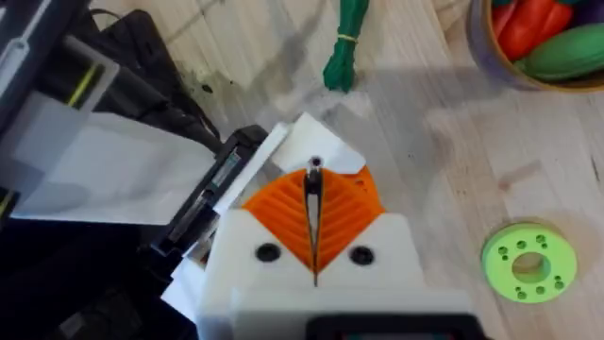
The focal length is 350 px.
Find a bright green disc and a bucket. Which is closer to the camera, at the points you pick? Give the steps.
Bright green disc: at (533, 284), depth ≈ 37.2 cm
Bucket: at (492, 60), depth ≈ 28.4 cm
Depths: 28.4 < 37.2
Closer to the camera: bucket
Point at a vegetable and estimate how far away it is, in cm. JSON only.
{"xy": [529, 20], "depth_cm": 28.4}
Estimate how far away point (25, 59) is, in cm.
10.8
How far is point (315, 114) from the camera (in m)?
0.394
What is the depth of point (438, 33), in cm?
35.2
